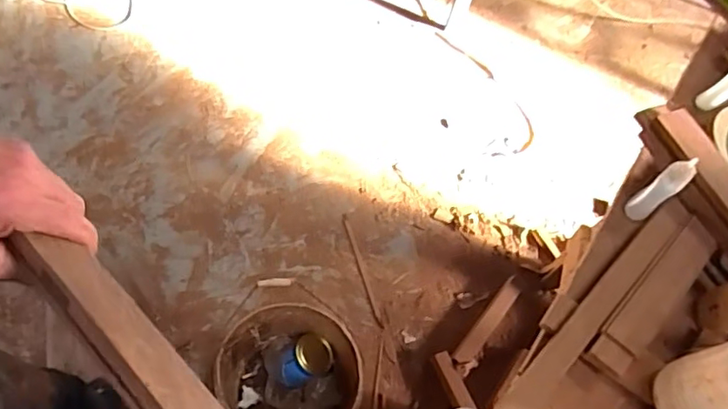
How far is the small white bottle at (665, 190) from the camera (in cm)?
60.3
